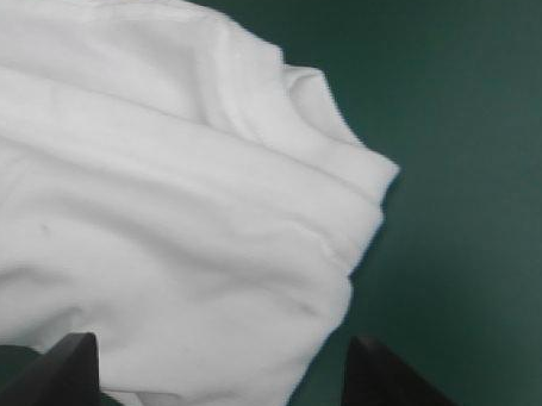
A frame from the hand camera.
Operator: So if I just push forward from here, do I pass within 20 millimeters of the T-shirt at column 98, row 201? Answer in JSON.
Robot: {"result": false}
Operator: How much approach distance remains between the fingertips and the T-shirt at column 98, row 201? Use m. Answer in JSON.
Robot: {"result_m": 0.131}
